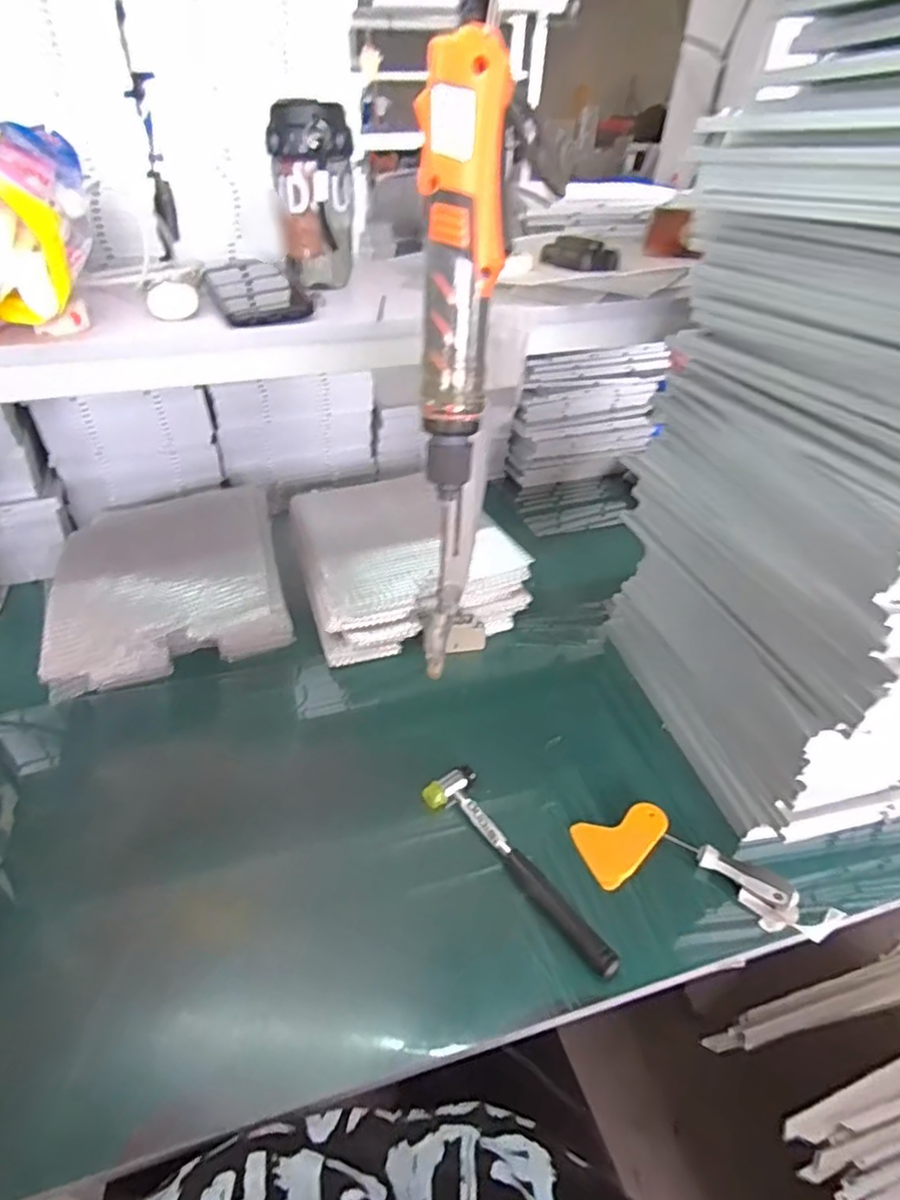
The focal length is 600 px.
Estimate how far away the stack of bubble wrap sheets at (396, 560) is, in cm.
97.2
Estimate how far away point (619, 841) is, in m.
0.629
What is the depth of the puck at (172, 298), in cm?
56.4
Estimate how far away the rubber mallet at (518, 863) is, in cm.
62.1
